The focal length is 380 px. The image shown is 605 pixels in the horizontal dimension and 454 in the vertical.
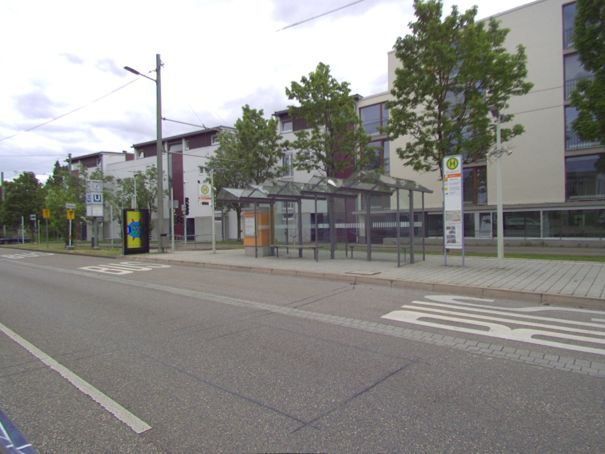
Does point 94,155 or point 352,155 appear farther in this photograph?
point 94,155

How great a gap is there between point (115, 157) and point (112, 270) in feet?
130

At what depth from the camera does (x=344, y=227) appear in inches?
523

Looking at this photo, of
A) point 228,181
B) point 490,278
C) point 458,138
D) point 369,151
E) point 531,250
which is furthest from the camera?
point 228,181

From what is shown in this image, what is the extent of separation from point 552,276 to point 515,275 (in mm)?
724

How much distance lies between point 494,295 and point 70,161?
51.0 metres

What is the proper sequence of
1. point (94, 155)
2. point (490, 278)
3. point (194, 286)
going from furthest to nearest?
point (94, 155), point (194, 286), point (490, 278)

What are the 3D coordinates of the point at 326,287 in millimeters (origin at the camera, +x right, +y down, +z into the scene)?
(576, 1425, 9132)

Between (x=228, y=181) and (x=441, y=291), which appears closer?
(x=441, y=291)

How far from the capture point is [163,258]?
53.4 ft

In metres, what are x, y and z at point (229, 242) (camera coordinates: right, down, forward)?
(-6.73, 1.38, 34.49)

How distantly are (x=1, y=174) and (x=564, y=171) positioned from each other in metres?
79.5

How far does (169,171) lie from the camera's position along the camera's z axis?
41062 millimetres

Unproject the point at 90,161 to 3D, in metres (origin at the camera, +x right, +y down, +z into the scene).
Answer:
(-27.76, -8.34, 48.52)

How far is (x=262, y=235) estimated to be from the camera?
15.3 metres

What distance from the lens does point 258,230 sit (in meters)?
15.4

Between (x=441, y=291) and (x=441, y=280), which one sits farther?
(x=441, y=280)

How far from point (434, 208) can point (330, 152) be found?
7.54 meters

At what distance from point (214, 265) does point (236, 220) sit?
23421 mm

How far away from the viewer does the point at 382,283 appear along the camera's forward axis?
906 centimetres

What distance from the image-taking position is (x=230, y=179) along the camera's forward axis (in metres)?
31.0

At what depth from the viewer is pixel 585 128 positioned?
14.6 m

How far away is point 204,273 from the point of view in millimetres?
12308
